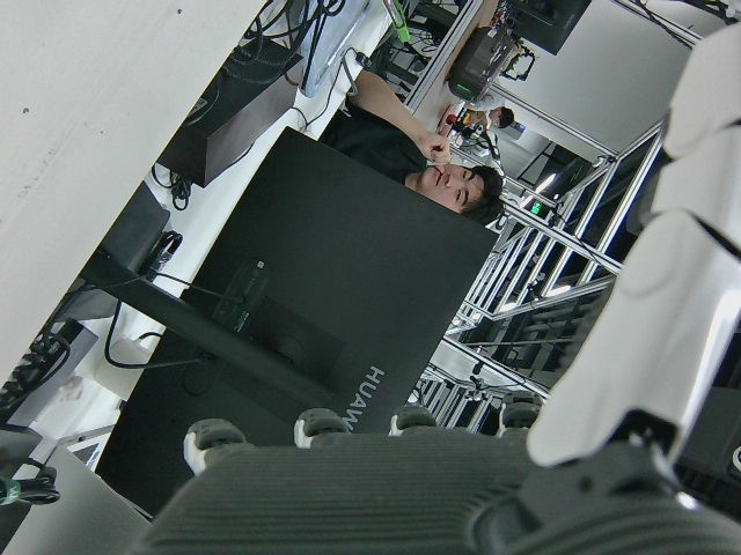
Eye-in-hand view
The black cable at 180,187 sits 28.6 inches from the camera.
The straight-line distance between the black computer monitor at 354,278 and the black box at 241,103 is 9.8 inches.
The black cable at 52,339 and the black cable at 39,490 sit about 7.3 inches from each other.
